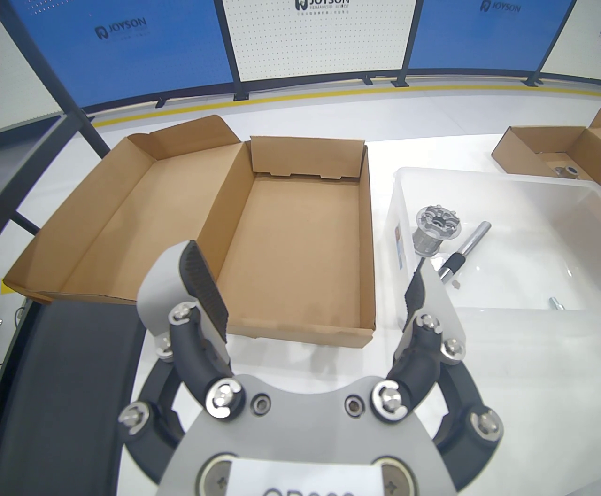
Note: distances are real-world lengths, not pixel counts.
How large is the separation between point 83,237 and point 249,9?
1675mm

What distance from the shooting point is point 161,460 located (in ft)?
0.196

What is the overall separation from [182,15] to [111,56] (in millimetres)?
525

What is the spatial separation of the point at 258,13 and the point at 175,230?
1693mm

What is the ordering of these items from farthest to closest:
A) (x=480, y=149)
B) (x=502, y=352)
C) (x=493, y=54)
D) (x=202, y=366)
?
(x=493, y=54)
(x=480, y=149)
(x=502, y=352)
(x=202, y=366)

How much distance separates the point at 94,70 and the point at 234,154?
1819 mm

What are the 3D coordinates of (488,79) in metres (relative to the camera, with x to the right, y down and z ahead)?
(1.671, -1.488, 1.778)

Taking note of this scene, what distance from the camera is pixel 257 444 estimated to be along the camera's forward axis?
0.056 meters

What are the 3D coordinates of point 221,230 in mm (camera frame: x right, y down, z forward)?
(-111, -31, 338)

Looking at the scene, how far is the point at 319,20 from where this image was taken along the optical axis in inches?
52.63

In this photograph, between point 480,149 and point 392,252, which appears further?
point 480,149

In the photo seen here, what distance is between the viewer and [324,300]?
0.302 m

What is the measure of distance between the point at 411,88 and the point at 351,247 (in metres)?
1.997

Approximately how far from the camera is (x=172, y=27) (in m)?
1.227

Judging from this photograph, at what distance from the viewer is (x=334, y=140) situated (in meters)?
0.368

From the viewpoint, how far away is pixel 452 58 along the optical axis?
162.1 centimetres

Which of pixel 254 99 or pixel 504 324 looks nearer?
pixel 504 324

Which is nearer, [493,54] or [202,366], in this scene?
[202,366]

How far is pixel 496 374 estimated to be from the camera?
0.239m

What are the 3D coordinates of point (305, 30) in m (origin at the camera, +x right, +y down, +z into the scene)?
(0.065, -1.421, 1.370)

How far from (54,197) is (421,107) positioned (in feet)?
7.828

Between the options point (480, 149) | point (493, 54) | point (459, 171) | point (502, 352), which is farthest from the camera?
point (493, 54)

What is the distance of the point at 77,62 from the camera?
1246 millimetres
